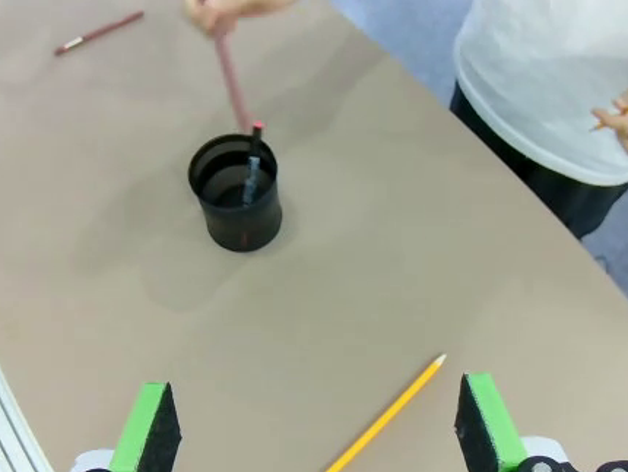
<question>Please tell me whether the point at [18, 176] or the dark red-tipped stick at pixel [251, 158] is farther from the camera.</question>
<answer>the point at [18, 176]</answer>
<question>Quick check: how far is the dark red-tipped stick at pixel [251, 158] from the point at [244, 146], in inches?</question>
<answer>0.9 in</answer>
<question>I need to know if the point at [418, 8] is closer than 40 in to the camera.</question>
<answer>nope</answer>
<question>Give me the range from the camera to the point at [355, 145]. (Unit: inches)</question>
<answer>23.9 in</answer>
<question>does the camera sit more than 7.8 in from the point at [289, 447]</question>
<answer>yep</answer>
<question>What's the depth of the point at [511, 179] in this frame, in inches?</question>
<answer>23.3 in</answer>
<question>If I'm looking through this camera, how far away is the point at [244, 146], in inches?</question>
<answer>19.9 in</answer>
